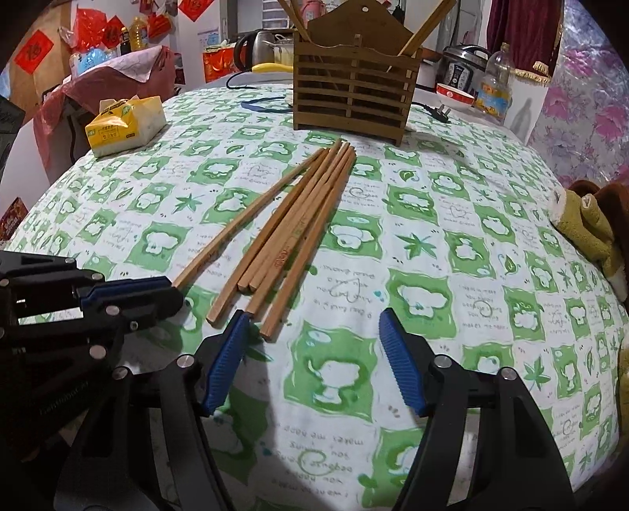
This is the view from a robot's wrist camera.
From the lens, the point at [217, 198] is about 0.19 m away.
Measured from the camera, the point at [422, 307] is 0.13 m away.
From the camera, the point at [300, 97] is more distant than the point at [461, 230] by 0.08 m.
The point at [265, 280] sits 0.14 m from the camera.
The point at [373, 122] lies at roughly 0.26 m from the camera.
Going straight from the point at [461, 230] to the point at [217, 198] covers 0.21 m.
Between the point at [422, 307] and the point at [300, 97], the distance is 0.27 m.
